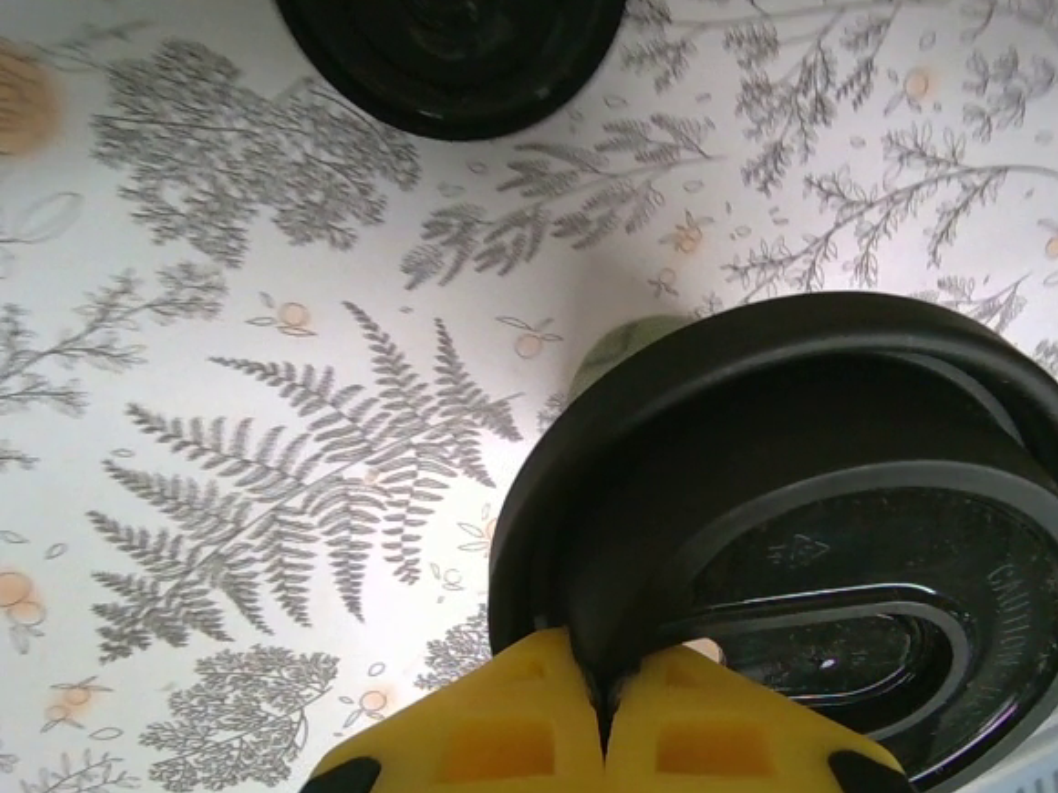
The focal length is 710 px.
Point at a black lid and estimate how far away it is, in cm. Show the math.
Position in the image: (447, 57)
Endpoints: (309, 58), (602, 58)
Apparent size = 602 - 309 = 293 px
True size ≈ 7.4 cm
Distance from the camera = focal length * true size / apparent size = 710 * 7.4 / 293 = 17.9 cm
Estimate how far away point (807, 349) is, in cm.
7.8
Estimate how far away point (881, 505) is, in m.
0.08
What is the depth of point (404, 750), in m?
0.07
